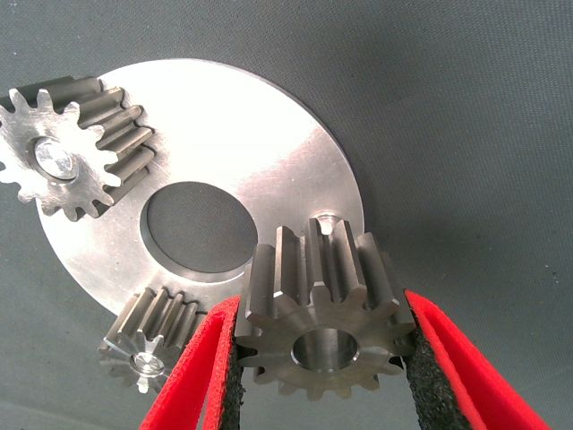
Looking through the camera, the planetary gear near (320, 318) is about 7.5 centimeters away.
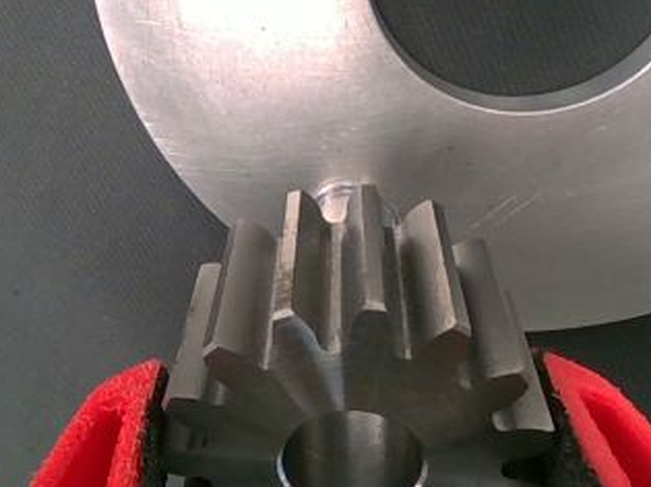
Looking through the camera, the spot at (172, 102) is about 12.7 centimeters away.
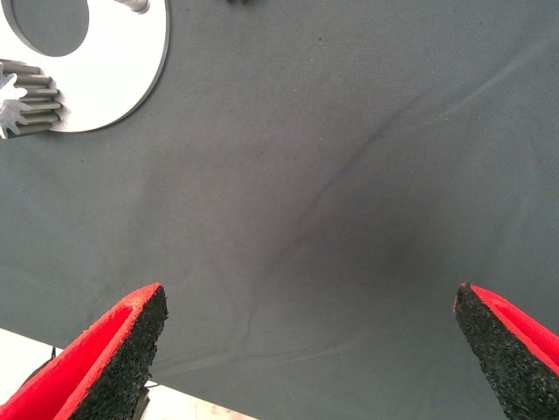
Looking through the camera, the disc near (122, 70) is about 19.5 centimeters away.
